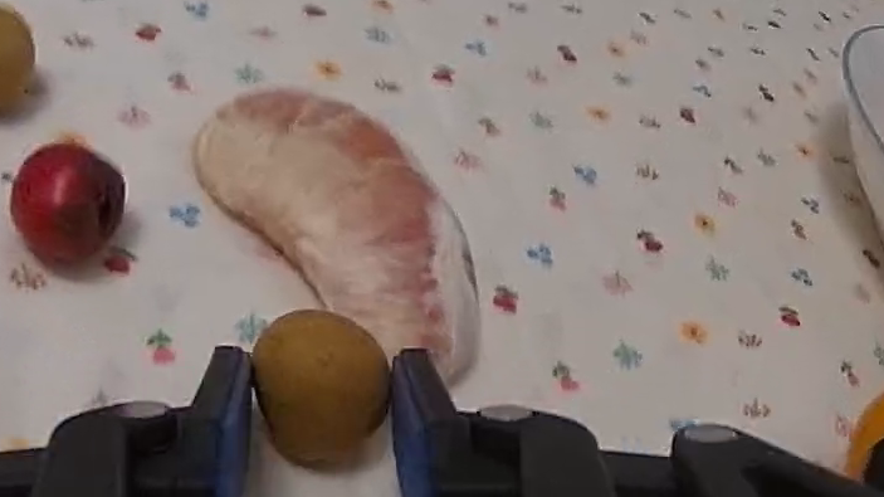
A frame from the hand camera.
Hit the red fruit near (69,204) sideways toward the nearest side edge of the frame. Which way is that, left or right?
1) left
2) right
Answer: 1) left
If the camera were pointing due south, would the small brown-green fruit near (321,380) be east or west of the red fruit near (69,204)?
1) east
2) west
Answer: 2) west
